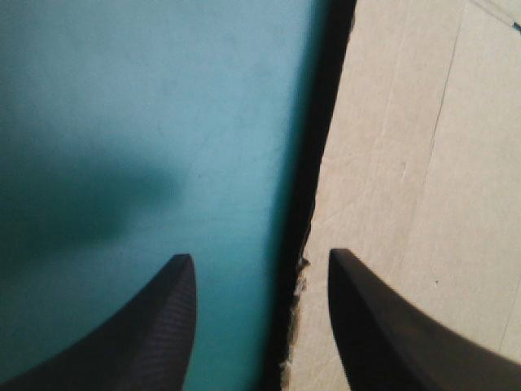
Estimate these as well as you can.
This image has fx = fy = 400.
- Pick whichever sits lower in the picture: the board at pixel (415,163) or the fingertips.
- The fingertips.
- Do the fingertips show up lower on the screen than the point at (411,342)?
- No.
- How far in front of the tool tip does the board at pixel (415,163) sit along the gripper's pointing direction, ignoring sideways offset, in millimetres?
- Approximately 115 mm.
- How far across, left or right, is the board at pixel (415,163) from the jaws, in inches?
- Right: 3.5 in.
